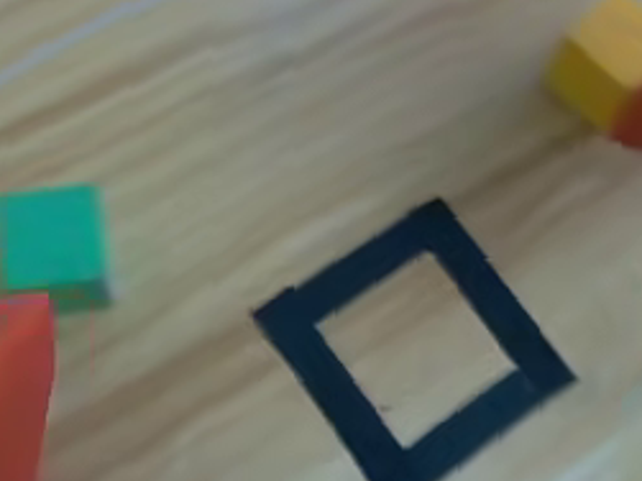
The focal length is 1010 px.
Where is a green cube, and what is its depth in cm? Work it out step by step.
Pixel: (52, 241)
Opposite edges: (47, 188), (54, 303)
Span in pixels = sqrt((54 - 47)^2 + (303 - 188)^2) = 115 px
True span: about 4.5 cm
Depth = focal length * true span / span in pixels = 1010 * 4.5 / 115 = 39.5 cm
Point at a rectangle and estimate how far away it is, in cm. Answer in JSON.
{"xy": [413, 351], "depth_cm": 42.9}
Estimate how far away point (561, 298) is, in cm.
44.3
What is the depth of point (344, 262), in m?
0.44
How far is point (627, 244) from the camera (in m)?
0.46
